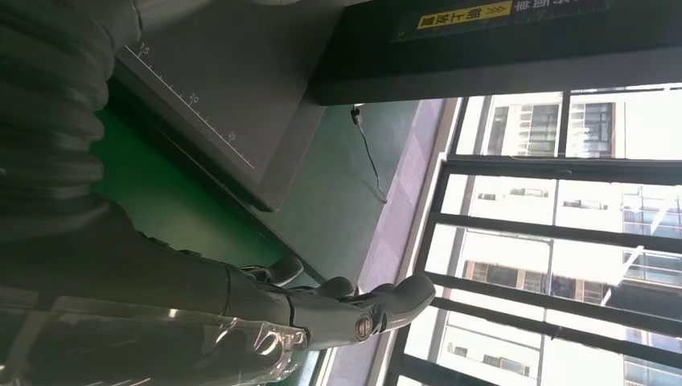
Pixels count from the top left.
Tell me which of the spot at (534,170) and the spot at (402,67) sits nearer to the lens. The spot at (402,67)
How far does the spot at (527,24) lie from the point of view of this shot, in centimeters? 31.9 centimetres
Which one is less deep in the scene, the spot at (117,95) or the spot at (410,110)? The spot at (117,95)
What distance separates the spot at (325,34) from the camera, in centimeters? 44.7 centimetres
